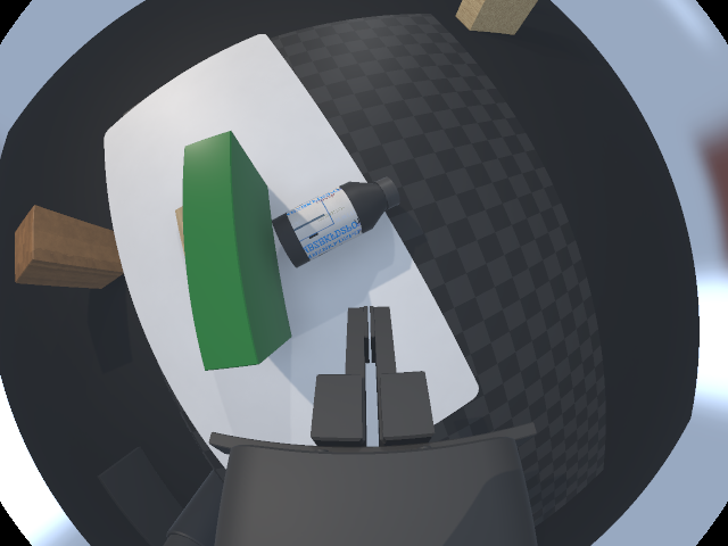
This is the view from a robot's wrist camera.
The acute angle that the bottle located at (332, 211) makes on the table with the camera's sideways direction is 28 degrees.
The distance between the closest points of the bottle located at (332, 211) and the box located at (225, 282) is 0.7 centimeters.
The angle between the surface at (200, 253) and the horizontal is 0 degrees.
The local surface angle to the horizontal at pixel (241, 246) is 89 degrees.
